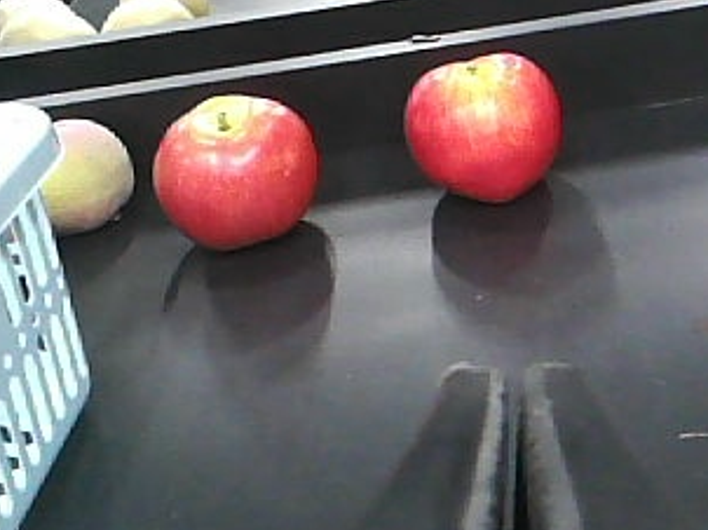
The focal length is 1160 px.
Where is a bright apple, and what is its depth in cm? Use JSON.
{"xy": [237, 162], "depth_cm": 69.2}
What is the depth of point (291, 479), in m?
0.53
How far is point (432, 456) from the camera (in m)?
0.10
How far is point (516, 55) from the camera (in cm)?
82.1
